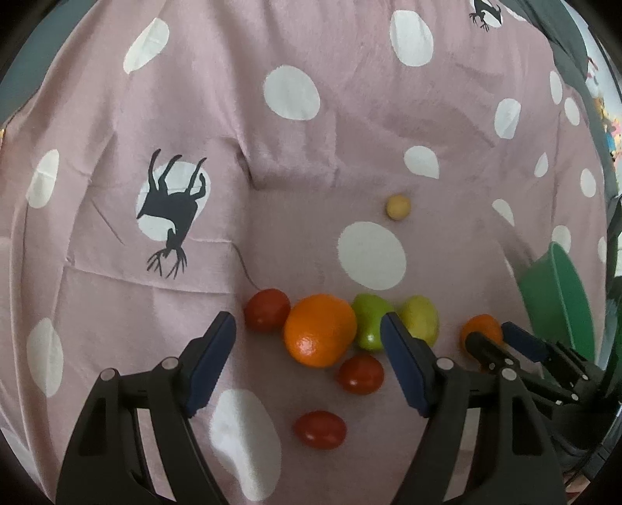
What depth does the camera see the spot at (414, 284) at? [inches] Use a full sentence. The spot at (414, 284) lies at roughly 7.9 inches from the camera.
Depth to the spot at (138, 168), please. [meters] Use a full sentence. The spot at (138, 168) lies at roughly 0.157 meters from the camera.
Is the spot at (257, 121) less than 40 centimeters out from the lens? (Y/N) Y.
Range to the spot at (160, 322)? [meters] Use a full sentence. The spot at (160, 322) appears at a camera distance of 0.134 meters.
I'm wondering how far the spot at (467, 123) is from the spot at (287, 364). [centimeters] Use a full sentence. The 3D distance between the spot at (287, 364) and the spot at (467, 123) comes to 35.9 centimeters.
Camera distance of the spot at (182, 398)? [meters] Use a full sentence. The camera is separated from the spot at (182, 398) by 0.057 meters.
